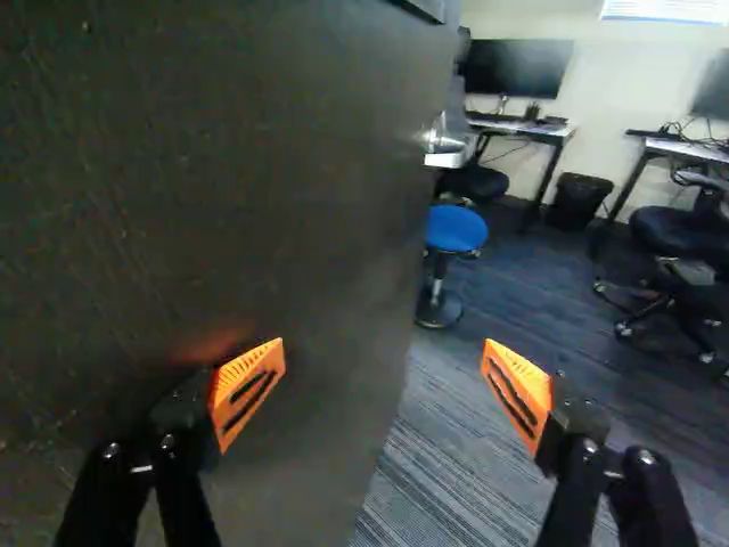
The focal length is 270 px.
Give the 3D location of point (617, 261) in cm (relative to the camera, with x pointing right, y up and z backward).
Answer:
(178.7, 17.7, -197.2)

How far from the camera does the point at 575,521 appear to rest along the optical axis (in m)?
0.079

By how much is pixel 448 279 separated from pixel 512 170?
63.18 inches

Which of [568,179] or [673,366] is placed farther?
[568,179]

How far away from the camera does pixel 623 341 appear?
1392mm

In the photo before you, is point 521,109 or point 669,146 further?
point 521,109

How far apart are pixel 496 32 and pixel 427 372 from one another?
271.0 cm

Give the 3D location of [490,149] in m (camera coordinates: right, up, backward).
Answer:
(1.124, 1.323, -2.637)

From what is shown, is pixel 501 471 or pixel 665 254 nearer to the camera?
pixel 501 471

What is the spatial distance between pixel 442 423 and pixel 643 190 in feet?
8.082

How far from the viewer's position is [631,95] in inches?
73.44

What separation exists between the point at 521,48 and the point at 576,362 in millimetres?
2248

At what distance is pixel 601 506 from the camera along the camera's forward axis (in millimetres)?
856

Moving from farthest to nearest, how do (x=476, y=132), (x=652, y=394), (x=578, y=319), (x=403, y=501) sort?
(x=476, y=132) > (x=578, y=319) > (x=652, y=394) > (x=403, y=501)

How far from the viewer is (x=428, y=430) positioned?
1.043 metres

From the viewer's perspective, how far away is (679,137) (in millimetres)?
1778

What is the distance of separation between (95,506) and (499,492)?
1.134m

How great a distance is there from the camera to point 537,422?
0.120 metres

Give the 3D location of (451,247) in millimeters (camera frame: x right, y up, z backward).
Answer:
(304, 150, -1080)

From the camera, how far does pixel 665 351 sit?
52.59 inches

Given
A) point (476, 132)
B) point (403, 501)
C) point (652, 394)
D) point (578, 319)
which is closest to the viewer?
point (403, 501)

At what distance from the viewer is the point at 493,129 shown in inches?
73.35

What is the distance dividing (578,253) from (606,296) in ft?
1.678
